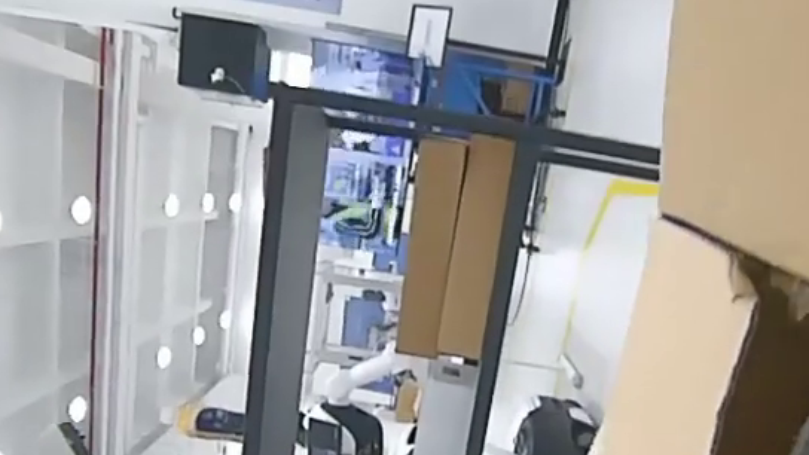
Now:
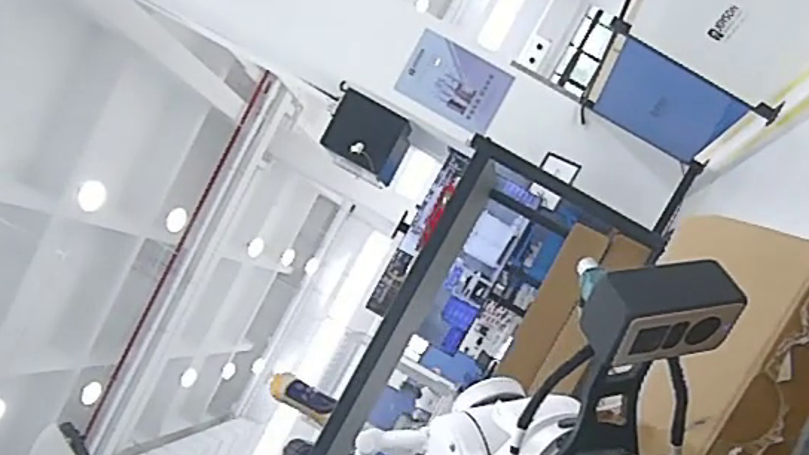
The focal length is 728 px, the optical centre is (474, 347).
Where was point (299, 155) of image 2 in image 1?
[173, 95]
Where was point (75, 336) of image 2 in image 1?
[37, 362]
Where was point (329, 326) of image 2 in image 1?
hidden
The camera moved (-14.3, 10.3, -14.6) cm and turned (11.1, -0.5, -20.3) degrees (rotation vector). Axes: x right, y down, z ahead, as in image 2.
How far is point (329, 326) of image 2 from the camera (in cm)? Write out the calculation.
Match in image 1: hidden, so can't triangulate
Estimated depth: about 668.9 cm
